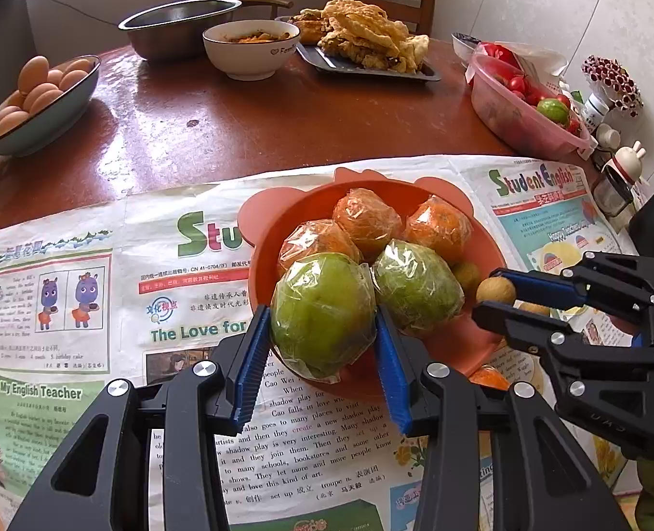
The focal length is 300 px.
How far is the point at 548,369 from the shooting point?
10.1cm

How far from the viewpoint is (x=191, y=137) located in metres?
0.226

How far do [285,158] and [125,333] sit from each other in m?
0.175

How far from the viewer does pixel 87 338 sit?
0.130 meters

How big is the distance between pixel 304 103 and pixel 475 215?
0.664ft

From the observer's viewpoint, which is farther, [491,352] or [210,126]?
[210,126]

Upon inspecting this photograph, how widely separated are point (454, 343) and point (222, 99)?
0.304 m

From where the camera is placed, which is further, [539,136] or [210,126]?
[539,136]

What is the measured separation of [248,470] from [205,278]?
10.8cm

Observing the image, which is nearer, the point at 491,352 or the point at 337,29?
the point at 491,352

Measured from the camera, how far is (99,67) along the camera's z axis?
207mm

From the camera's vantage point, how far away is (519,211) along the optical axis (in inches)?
9.68

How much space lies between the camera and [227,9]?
0.872 ft

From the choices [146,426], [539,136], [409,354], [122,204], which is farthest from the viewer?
[539,136]

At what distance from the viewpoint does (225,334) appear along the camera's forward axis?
0.491ft

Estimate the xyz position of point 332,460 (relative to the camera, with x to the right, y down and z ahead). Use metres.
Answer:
(0.004, 0.099, 0.127)

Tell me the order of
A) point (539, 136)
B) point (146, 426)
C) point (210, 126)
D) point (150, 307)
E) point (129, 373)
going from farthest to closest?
point (539, 136)
point (210, 126)
point (150, 307)
point (129, 373)
point (146, 426)

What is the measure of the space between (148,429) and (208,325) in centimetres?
8.7

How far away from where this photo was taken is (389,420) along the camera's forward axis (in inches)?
5.56

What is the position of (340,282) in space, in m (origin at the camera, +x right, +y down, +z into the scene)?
(0.005, 0.006, 0.106)

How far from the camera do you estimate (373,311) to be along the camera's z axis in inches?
4.42

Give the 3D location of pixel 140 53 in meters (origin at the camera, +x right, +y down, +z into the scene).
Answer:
(-0.260, -0.290, 0.272)

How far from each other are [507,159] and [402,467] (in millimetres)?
307
